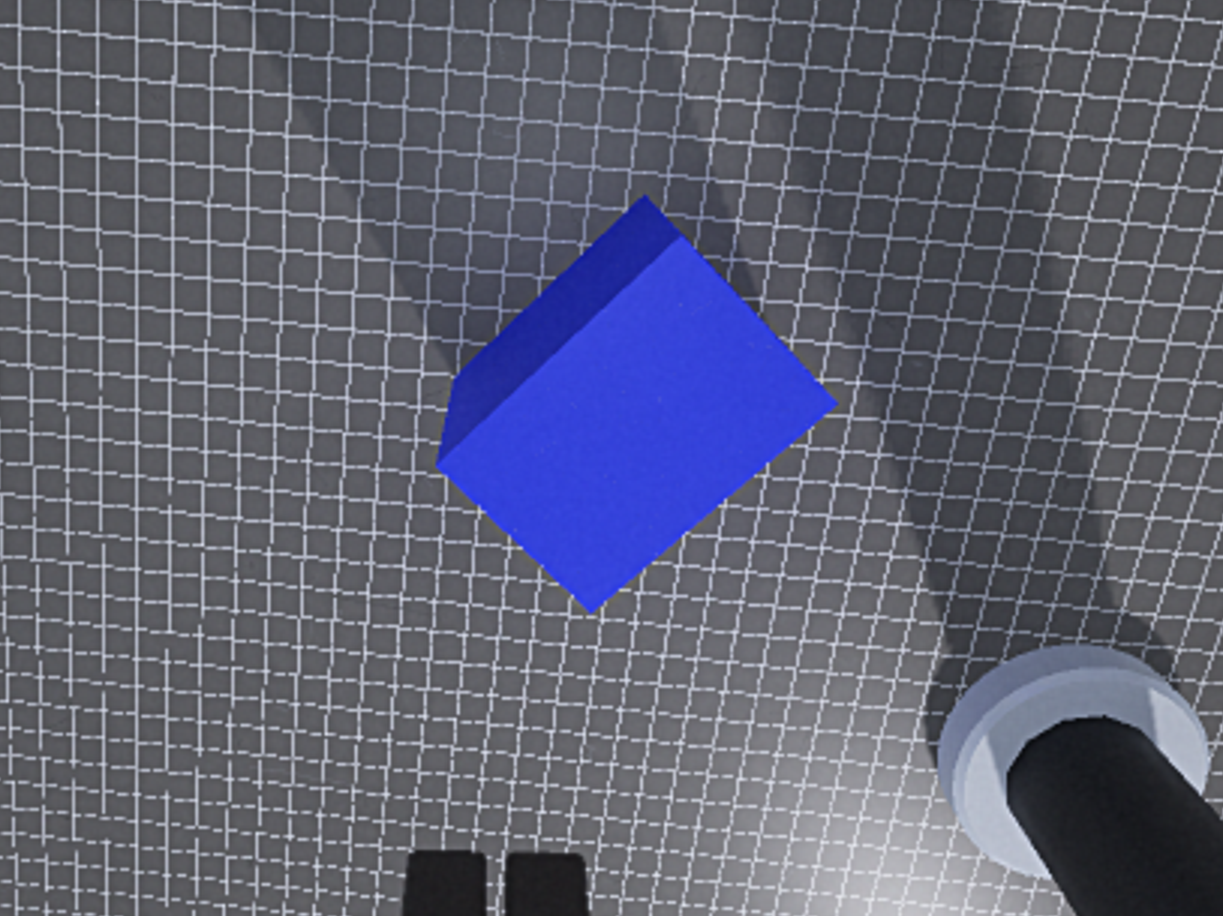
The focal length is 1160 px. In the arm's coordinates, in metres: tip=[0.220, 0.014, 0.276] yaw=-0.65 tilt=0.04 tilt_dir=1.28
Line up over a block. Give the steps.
Block: at (623, 406)
Where the gripper would land: (514, 280)
Gap right in the image: about 0.029 m
Gap up in the image: about -0.015 m
Image right, in the arm's axes = (cos(yaw), sin(yaw)) = (cos(-0.65), sin(-0.65)) = (0.796, -0.605)
Image up, in the arm's axes = (-sin(yaw), cos(yaw)) = (0.605, 0.796)
Move = gap right * image right + gap up * image up = 0.029 * (0.796, -0.605) + (-0.015) * (0.605, 0.796) = (0.014, -0.029) m
Goal = tip + move = (0.220, 0.014) + (0.014, -0.029) = (0.234, -0.015) m
Length of the move = sqrt(0.014^2 + (-0.029)^2) = 0.032 m
Lined up to begin with (within 0.02 m)? 0.032 >= 0.02, so no
